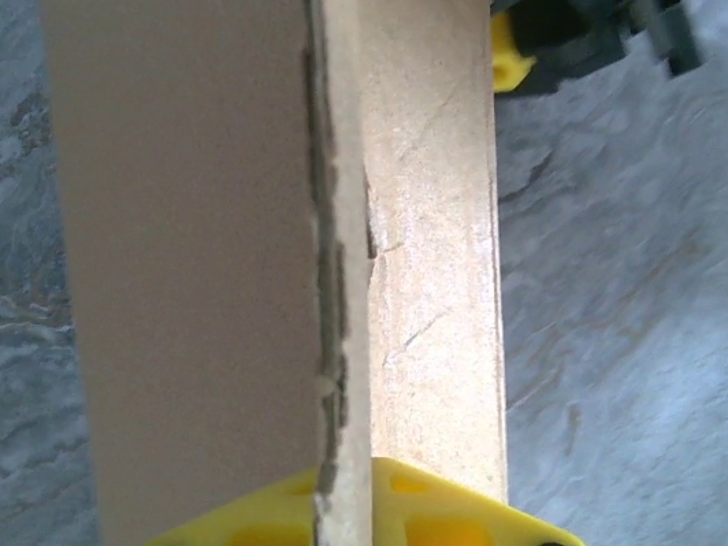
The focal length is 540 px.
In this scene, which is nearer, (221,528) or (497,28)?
(221,528)

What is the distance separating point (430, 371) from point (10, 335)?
24.2 cm

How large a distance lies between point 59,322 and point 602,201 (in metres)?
0.273

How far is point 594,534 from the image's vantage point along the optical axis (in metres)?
0.246

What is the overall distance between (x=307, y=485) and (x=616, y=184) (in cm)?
23.6

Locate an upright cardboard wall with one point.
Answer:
[190,233]

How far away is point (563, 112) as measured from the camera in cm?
26.6

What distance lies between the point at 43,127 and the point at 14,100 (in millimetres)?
22

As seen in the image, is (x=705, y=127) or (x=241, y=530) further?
(x=705, y=127)

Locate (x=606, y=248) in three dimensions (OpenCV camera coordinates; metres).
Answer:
(0.116, -0.012, 0.259)

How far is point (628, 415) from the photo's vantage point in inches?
9.89

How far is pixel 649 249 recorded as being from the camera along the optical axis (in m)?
0.258

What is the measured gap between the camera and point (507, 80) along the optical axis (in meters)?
0.173

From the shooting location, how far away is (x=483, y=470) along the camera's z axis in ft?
0.404

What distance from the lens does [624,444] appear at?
0.250 meters

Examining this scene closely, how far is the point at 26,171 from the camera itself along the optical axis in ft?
0.884

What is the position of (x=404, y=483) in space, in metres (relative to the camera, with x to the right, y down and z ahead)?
(0.006, 0.032, 0.080)
